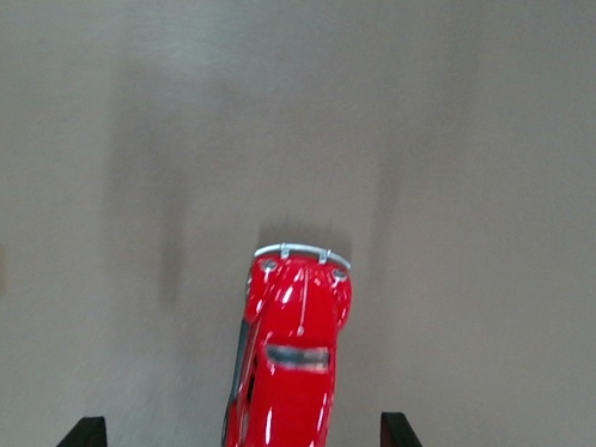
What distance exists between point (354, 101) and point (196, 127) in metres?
0.072

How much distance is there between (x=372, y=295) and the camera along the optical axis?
0.728 ft

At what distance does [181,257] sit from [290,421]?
3.34 inches

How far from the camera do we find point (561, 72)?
229 mm

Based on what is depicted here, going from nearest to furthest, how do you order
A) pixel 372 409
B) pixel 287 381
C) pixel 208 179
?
1. pixel 287 381
2. pixel 208 179
3. pixel 372 409

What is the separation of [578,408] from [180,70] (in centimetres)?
26.0

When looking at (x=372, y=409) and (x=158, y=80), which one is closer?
(x=158, y=80)

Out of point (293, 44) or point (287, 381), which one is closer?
point (287, 381)

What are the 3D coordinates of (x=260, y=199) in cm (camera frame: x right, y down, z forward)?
(-1.7, -1.1, 21.0)

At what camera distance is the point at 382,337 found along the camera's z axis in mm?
224

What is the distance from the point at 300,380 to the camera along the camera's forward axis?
186mm

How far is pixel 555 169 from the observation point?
232 mm

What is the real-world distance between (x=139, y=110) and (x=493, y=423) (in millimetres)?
230

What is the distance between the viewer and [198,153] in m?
0.204

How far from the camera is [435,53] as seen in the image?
21.8 cm

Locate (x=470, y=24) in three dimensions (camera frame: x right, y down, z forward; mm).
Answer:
(79, -90, 220)

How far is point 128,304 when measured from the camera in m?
0.204

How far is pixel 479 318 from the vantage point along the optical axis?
0.232 meters

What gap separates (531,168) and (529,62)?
0.161 ft

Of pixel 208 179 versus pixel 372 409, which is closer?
pixel 208 179

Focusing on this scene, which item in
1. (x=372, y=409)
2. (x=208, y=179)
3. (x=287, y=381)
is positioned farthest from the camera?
(x=372, y=409)

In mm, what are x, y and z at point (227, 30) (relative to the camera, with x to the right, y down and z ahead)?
(-30, -83, 202)

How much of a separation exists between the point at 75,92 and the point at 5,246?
2.86 inches
